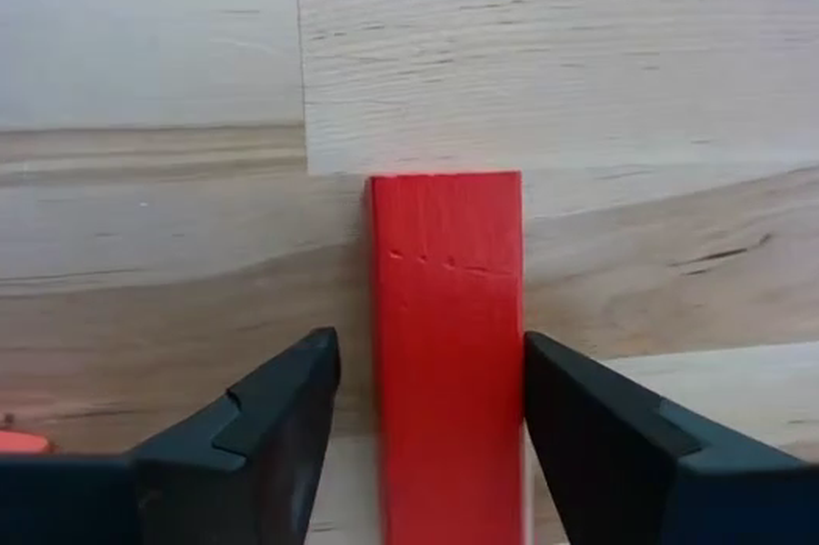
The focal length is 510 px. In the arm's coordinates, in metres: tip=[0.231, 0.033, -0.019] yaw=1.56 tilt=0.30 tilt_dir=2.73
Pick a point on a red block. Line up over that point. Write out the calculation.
Red block: pixel (449, 238)
Where the gripper would land: (434, 357)
Error right in the image ≈ 0.000 m
Error up in the image ≈ 0.025 m
Image right, in the arm's axes = (cos(yaw), sin(yaw)) = (cos(1.56), sin(1.56)) = (0.011, 1.000)
Image up, in the arm's axes = (-sin(yaw), cos(yaw)) = (-1.000, 0.011)
Move = error right × image right + error up × image up = 0.000 × (0.011, 1.000) + 0.025 × (-1.000, 0.011) = (-0.025, 0.000) m
New position = tip + move = (0.231, 0.033) + (-0.025, 0.000) = (0.206, 0.033) m
Distance to move = √((-0.025)² + 0.000²) = 0.025 m
Lined up before moving (within 0.02 m)? 0.025 ≥ 0.02, so no
